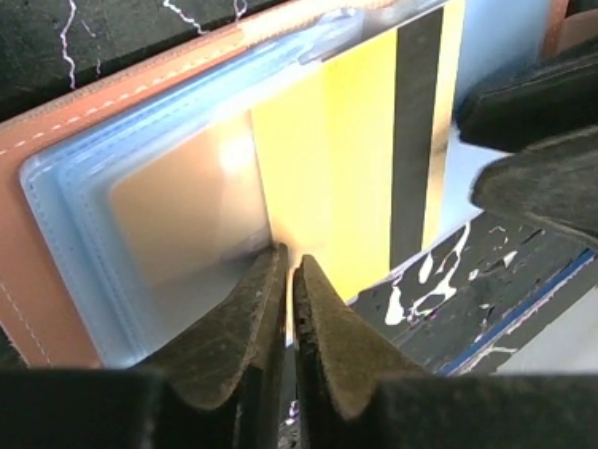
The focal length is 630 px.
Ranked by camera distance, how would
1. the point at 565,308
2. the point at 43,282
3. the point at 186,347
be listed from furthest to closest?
the point at 565,308 > the point at 43,282 > the point at 186,347

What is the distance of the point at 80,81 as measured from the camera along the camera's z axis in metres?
0.10

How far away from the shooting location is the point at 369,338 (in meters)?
0.09

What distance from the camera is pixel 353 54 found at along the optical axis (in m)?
0.12

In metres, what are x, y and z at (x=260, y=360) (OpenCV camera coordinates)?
(-0.005, 0.018, 0.086)

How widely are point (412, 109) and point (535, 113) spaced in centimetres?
3.5

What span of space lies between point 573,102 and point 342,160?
0.206ft

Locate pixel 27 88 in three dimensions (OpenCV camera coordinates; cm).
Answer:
(-4.2, -2.1, 9.5)

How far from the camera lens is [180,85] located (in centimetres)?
10.7

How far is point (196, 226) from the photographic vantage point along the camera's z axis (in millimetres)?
125

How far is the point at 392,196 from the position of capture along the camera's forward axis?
0.16m

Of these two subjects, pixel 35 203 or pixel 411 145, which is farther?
pixel 411 145

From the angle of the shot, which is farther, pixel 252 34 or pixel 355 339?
pixel 252 34

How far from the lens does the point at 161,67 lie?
0.343ft

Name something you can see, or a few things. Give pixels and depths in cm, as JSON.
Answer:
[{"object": "yellow card", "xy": [345, 163], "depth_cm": 14.4}]

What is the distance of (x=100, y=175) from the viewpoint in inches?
4.11

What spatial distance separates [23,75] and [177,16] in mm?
27

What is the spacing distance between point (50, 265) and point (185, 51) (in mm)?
44
